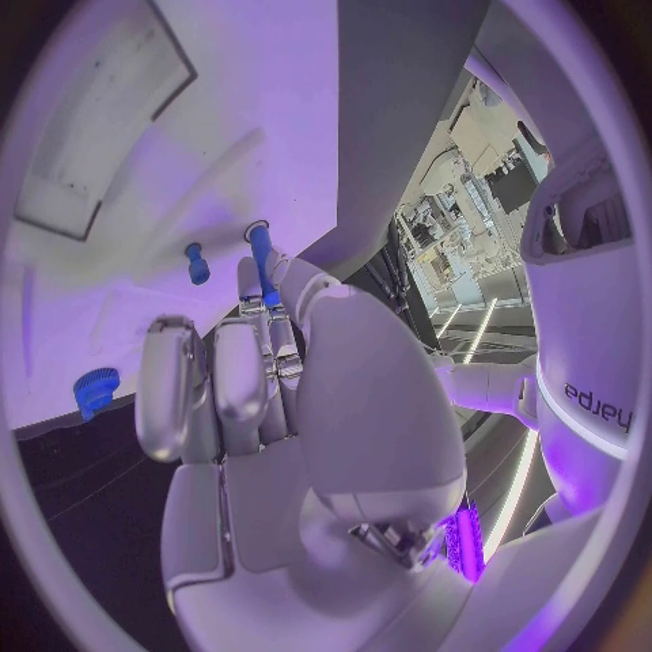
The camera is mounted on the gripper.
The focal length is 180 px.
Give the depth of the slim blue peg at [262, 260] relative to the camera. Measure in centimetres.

12.7 cm.

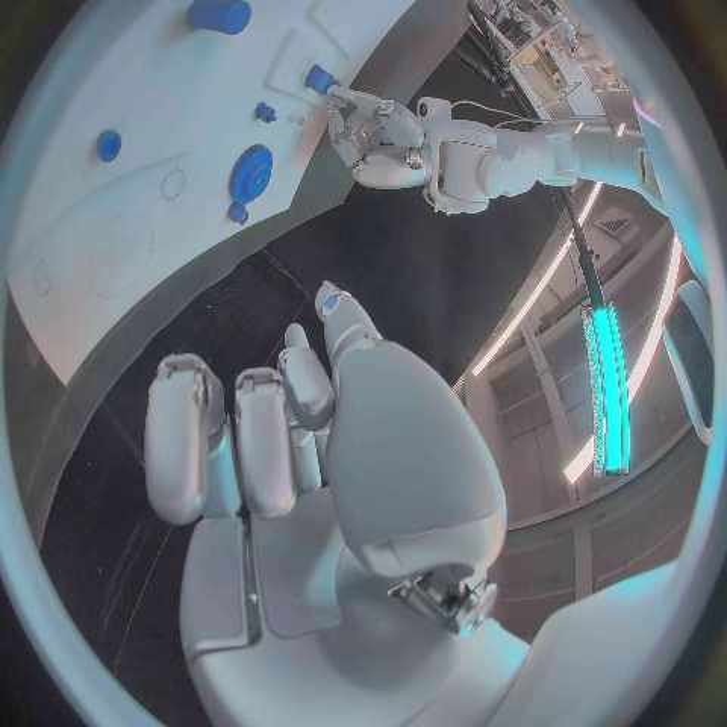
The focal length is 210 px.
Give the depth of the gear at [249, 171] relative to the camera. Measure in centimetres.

17.1 cm.

